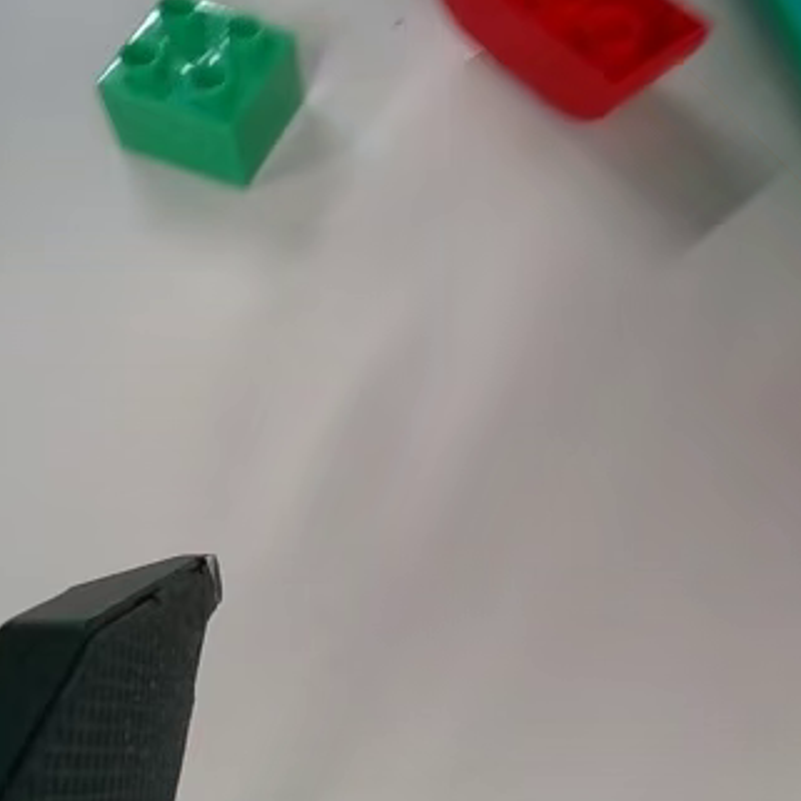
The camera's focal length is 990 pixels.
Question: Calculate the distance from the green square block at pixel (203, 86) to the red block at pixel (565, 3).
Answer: My estimate is 0.084 metres.

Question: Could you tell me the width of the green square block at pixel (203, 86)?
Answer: Just about 0.040 metres.

